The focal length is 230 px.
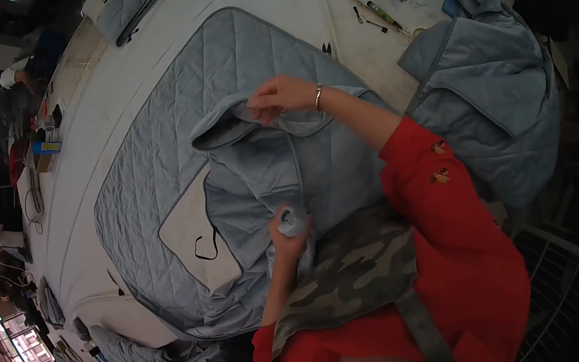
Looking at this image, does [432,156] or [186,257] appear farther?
[186,257]

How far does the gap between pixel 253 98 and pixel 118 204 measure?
68.4cm

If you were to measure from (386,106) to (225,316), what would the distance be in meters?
0.727

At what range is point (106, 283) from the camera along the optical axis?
0.714m

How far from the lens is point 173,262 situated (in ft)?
2.072

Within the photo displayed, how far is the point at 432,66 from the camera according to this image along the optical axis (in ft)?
1.337

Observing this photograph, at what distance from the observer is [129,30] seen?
61.0cm

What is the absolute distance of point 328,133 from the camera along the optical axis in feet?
1.703

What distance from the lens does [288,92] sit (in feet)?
1.083

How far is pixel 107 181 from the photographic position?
66.4 centimetres

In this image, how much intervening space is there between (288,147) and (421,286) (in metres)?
0.396

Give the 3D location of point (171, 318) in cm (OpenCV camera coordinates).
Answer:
(-41.5, 50.6, 62.2)

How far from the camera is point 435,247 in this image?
0.189 metres

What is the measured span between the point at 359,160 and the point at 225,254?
1.260 feet

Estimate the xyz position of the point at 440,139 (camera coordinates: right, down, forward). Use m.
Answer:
(0.237, -0.063, 0.287)

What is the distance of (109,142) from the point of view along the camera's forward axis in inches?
25.70

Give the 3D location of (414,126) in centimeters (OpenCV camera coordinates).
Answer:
(19.3, -8.2, 29.8)

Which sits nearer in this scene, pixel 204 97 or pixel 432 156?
pixel 432 156

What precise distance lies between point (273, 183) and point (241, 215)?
0.104m

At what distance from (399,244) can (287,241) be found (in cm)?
18.8
